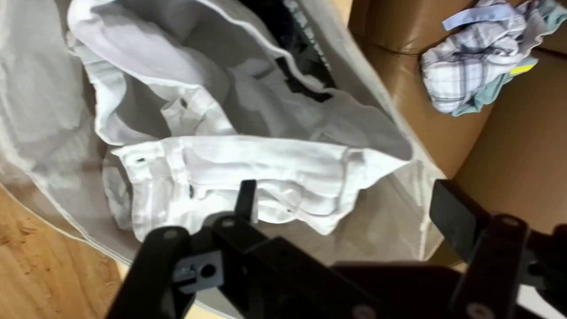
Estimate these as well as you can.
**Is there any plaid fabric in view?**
Yes, there is.

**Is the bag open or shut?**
The bag is open at the top.

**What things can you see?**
I can see a light-coloured bag with white clothing in it, a brown leather-like seat with crumpled fabric on it, a wooden surface and a black gripper.

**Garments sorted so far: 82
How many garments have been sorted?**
82 garments.

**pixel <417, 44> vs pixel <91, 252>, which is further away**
The more distant is pixel <91, 252>.

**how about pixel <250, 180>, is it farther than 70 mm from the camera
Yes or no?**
yes

